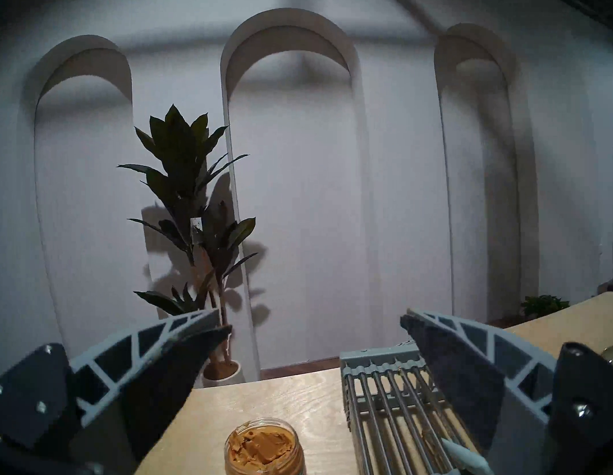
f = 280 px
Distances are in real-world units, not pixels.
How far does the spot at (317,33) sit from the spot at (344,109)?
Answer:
Approx. 1.7 ft.
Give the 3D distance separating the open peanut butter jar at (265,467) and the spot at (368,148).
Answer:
Approx. 5.3 ft.
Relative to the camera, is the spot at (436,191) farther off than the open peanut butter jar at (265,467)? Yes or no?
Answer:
Yes.
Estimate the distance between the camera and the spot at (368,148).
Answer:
Approx. 5.2 ft.
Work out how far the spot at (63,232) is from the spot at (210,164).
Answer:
Approx. 3.5 ft.
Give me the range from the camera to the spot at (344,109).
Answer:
Approx. 5.7 ft.
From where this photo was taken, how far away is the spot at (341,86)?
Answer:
Approx. 5.6 ft.
